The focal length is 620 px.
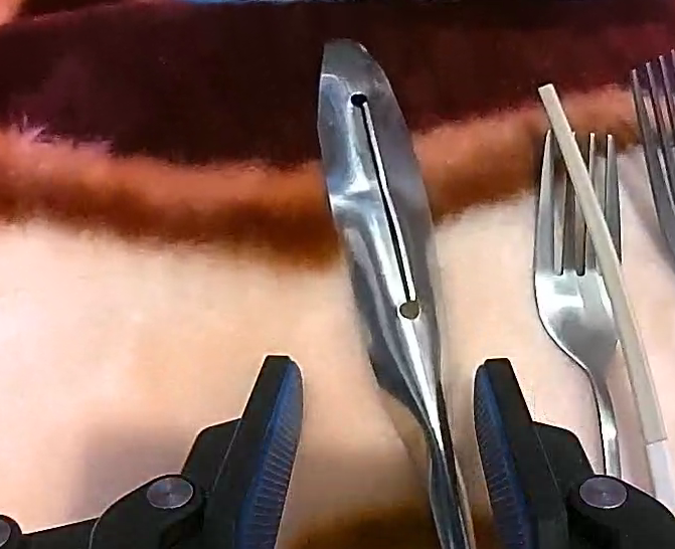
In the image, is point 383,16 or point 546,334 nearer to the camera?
point 546,334

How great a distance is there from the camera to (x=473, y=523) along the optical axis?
0.120 meters

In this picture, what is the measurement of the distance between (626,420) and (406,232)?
2.64 inches

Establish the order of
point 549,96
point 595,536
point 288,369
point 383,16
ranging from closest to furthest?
point 595,536 < point 288,369 < point 549,96 < point 383,16

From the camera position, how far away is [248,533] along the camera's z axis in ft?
0.258

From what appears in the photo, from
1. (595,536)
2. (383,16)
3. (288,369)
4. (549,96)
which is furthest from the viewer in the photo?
(383,16)

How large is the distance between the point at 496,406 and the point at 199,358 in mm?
61

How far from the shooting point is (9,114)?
0.142 meters

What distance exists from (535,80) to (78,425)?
14.3 cm

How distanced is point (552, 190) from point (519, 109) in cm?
2.7

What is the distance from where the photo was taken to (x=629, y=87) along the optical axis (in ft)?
0.530

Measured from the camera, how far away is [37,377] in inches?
4.81

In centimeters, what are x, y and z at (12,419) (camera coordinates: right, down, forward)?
(-7.0, 3.2, 11.9)

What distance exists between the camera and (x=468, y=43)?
16.1 cm

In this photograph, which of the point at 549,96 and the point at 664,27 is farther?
the point at 664,27

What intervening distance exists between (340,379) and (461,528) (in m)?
0.039

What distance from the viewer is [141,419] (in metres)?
0.122

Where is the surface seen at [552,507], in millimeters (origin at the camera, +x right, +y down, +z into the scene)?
(28, 32, 77)

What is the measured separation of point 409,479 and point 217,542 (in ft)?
0.185

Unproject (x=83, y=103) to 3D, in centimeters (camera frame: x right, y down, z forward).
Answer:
(-6.5, -4.2, 14.5)

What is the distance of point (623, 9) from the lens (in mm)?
174

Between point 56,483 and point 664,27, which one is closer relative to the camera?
point 56,483

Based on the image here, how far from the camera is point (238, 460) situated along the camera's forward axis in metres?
0.090
